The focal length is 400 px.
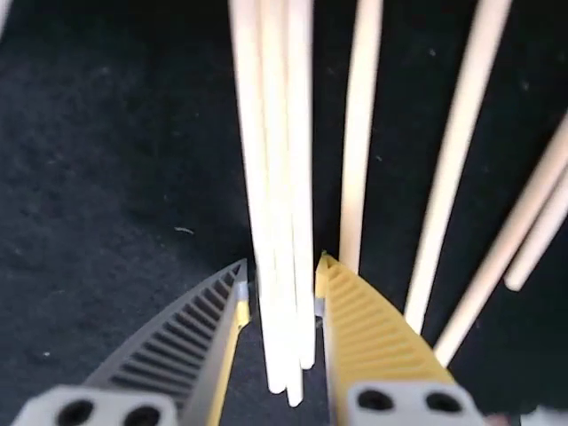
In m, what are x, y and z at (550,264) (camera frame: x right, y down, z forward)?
(0.088, 0.018, 0.129)

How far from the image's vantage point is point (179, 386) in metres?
0.08

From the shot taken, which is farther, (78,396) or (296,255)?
(296,255)

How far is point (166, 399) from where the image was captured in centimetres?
7.3

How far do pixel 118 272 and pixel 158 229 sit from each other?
21mm

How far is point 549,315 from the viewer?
0.14 metres

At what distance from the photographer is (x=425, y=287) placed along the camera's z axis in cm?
12.9

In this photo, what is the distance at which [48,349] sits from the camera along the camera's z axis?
0.14m

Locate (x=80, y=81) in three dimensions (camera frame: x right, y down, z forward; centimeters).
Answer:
(-4.4, -2.9, 9.3)

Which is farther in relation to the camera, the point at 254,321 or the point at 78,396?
the point at 254,321

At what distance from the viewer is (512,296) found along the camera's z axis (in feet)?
0.45

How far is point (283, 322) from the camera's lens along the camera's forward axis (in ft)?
0.46

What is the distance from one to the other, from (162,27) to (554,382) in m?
0.20

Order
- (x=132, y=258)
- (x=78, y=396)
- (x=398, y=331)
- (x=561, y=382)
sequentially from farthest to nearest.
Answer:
1. (x=561, y=382)
2. (x=132, y=258)
3. (x=398, y=331)
4. (x=78, y=396)

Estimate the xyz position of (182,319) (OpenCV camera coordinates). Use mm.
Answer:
(-23, 28, 99)

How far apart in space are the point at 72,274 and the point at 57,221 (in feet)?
0.06

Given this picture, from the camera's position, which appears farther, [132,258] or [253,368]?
[253,368]

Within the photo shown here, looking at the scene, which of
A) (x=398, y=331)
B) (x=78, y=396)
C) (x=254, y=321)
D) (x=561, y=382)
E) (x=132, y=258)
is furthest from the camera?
(x=561, y=382)

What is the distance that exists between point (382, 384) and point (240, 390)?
101 millimetres

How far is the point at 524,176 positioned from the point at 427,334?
0.215 feet

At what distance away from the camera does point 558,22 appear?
0.09 metres

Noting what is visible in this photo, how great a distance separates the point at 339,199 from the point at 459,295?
0.06m

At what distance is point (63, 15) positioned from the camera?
0.280 ft
